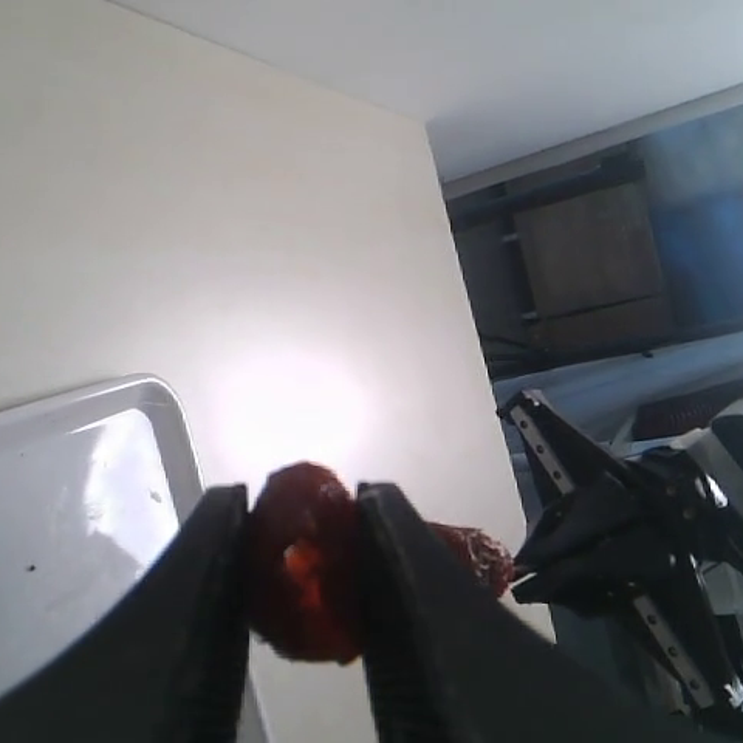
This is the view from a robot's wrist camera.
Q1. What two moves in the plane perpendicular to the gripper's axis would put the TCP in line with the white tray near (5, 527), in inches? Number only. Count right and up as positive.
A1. (-5, -5)

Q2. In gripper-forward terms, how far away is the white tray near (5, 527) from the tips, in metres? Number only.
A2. 0.18

